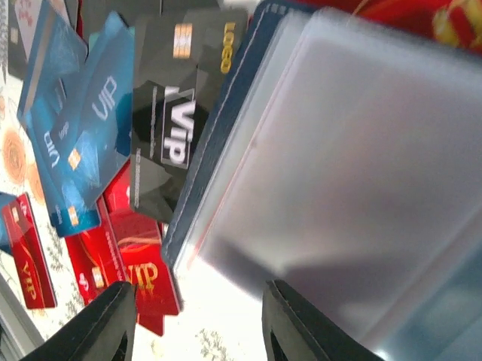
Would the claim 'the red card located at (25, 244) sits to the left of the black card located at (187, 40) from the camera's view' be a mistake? no
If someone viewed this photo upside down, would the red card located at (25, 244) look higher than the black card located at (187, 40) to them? yes
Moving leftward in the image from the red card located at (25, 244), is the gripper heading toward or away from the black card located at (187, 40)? away from
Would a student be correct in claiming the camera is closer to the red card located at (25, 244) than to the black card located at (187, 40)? no
